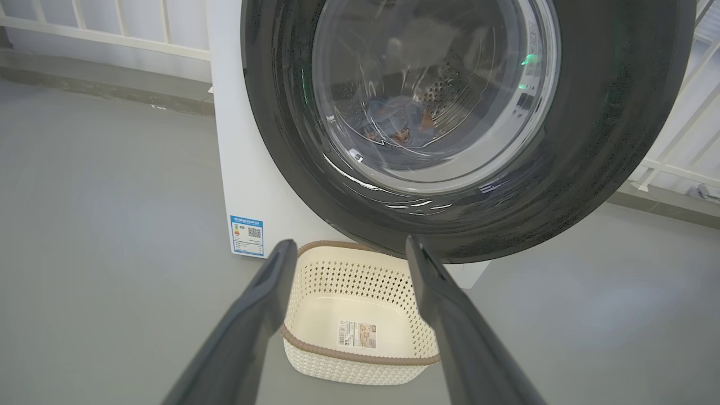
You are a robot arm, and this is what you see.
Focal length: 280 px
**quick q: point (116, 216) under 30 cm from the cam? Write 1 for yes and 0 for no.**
0

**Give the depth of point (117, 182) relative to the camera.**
It's 76.6 cm away.

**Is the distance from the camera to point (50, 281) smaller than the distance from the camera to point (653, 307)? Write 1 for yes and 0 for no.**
1

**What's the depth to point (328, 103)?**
44.2 cm from the camera.

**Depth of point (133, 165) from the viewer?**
I'd say 84.5 cm.

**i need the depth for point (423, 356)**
It's 47.9 cm away.

